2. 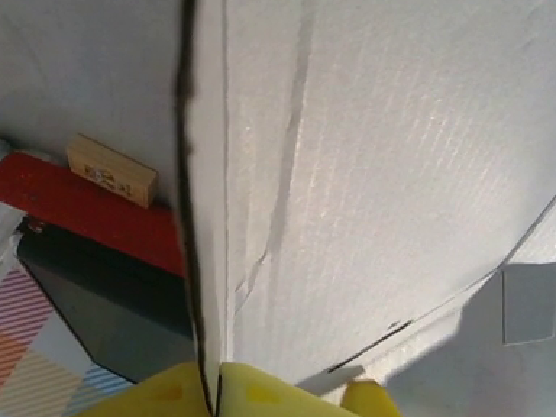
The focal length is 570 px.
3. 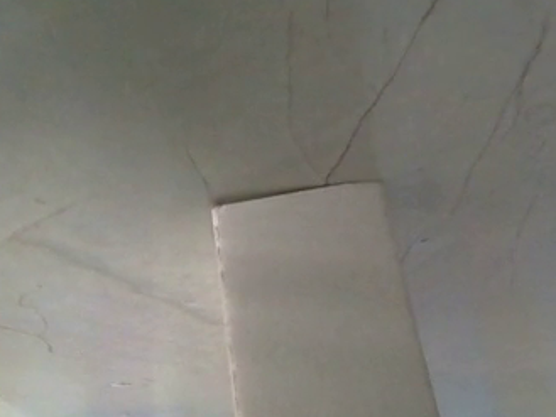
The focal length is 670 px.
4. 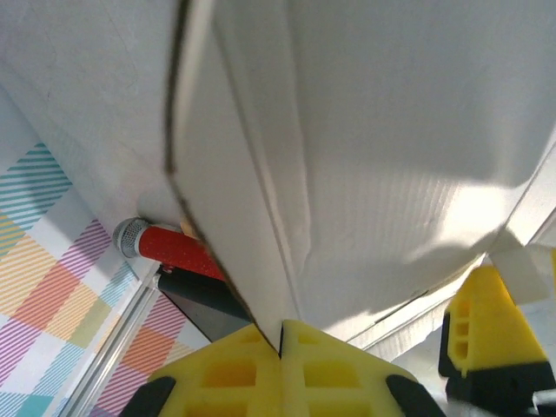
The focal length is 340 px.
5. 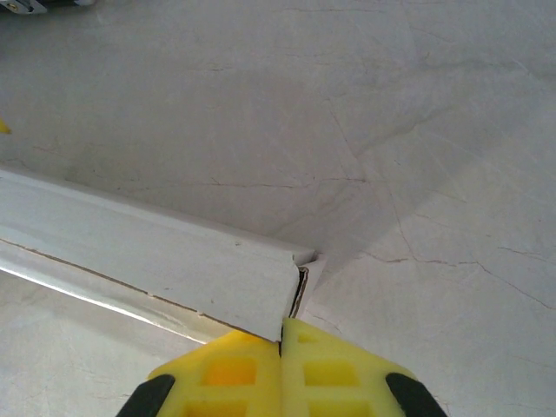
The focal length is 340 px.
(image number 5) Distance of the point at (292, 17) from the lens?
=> 9.0 inches.
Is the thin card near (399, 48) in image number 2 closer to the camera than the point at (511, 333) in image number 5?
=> Yes.
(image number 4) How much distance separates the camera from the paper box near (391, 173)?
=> 6.5 inches.
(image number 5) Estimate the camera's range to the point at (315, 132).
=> 8.8 inches.
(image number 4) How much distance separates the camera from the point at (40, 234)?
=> 16.9 inches.
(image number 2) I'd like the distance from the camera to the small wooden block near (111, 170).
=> 13.8 inches.
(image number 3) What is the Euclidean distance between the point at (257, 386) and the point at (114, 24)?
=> 2.1 inches.
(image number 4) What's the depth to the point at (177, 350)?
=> 30.2 inches.
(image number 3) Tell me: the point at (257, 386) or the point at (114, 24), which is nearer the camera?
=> The point at (114, 24).
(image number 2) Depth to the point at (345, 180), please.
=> 6.8 inches.
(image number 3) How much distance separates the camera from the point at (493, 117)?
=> 3.8 inches.
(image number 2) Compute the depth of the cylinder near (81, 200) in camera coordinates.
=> 14.7 inches.
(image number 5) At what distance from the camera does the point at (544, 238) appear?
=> 7.7 inches.
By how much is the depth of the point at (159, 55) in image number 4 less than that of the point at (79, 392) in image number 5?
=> 1.6 inches.
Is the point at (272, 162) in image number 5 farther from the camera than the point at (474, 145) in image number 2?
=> Yes.
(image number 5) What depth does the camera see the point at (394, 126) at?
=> 8.4 inches.
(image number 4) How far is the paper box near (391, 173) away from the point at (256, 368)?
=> 4.9 inches.
